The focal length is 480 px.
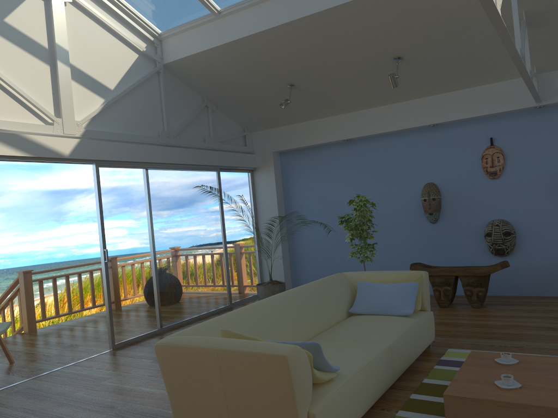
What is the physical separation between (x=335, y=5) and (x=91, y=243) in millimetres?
8703

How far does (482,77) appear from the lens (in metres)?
5.60

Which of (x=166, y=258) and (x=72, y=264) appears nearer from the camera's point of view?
(x=166, y=258)

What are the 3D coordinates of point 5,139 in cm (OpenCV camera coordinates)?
(-240, -61, 423)

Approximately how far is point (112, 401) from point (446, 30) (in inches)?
180

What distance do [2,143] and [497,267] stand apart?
16.5 feet

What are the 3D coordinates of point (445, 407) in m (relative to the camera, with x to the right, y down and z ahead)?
(0.90, 1.08, 2.63)

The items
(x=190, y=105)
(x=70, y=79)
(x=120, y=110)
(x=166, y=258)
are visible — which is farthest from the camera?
(x=190, y=105)

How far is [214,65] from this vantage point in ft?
19.4

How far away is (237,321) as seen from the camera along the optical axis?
3056 mm

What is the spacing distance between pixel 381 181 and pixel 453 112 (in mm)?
1314

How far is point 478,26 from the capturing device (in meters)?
4.83

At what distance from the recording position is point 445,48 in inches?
204

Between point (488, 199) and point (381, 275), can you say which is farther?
point (488, 199)

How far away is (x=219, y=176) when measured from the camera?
6.79 meters

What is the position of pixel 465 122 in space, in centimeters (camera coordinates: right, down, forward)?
(234, -109, 606)

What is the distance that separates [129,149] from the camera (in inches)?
213

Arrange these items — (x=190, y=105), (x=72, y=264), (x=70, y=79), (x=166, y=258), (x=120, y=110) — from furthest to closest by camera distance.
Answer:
(x=72, y=264) → (x=190, y=105) → (x=166, y=258) → (x=120, y=110) → (x=70, y=79)

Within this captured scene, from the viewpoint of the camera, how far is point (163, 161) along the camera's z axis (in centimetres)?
582

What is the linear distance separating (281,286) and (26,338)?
3267mm

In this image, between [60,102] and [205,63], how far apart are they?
72.9 inches

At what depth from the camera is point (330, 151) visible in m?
7.06

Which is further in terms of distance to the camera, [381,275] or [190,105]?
[190,105]
